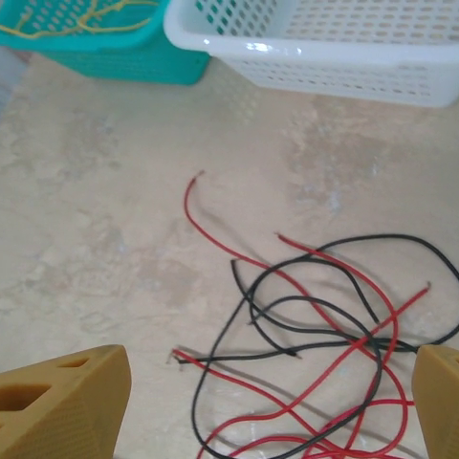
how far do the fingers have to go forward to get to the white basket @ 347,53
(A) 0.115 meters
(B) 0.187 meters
B
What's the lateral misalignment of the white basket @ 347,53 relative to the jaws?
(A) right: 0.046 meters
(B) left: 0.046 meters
A
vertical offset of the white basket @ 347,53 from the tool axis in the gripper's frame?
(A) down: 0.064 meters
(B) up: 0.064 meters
B
